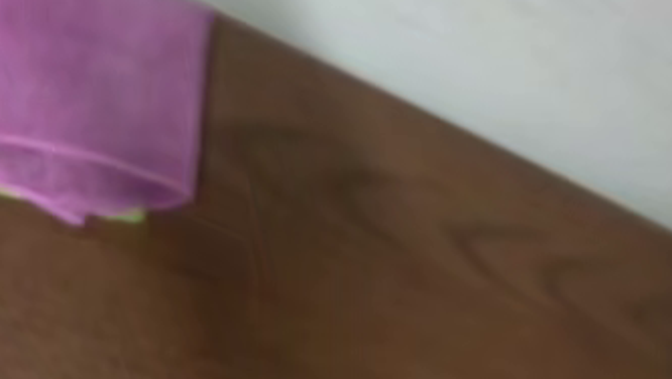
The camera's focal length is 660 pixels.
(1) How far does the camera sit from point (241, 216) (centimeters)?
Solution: 46.9
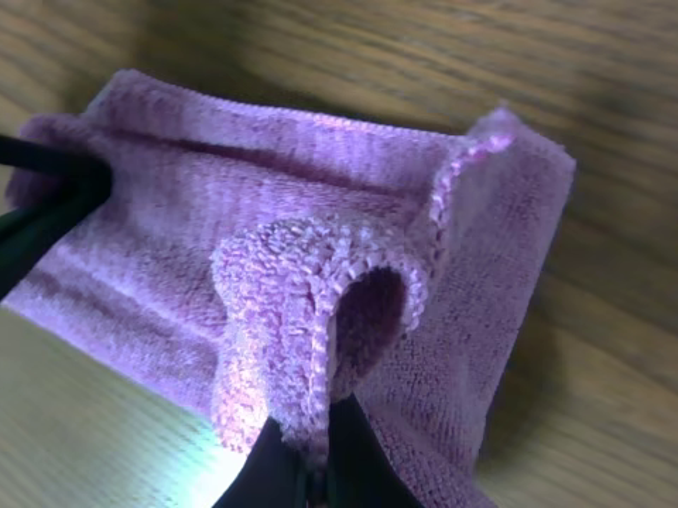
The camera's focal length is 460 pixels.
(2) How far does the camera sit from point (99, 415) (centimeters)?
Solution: 19.8
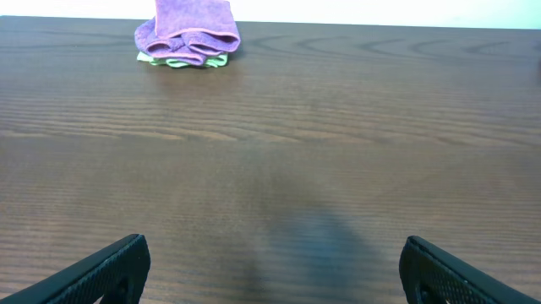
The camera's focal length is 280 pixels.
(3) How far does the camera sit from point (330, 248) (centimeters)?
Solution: 23.1
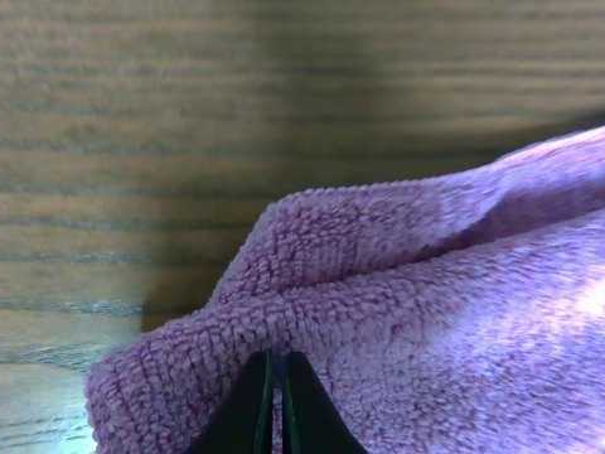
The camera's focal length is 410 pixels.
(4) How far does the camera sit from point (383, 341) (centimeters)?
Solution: 11.3
